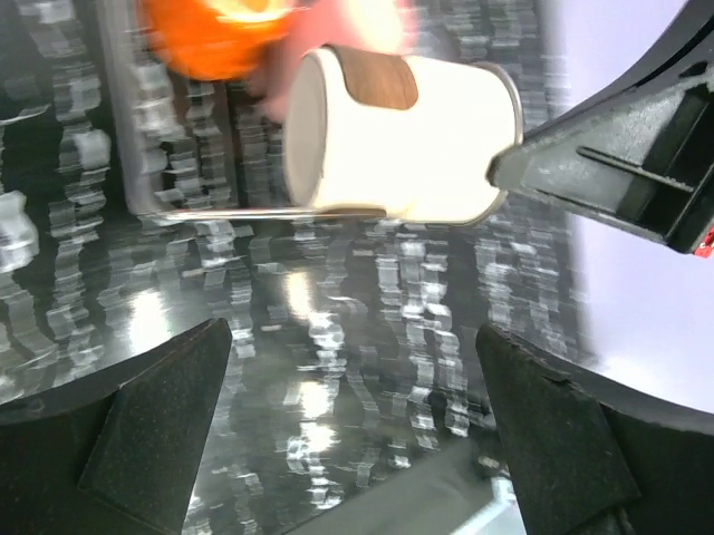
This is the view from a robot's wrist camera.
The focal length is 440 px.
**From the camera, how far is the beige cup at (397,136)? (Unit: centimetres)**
Roughly 16.2cm.

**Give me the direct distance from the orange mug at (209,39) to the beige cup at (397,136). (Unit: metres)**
Roughly 0.216m.

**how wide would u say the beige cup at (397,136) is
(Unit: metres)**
Roughly 0.064m.

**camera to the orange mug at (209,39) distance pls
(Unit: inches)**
Roughly 11.9in.

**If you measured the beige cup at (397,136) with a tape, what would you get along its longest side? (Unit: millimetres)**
Roughly 95mm.

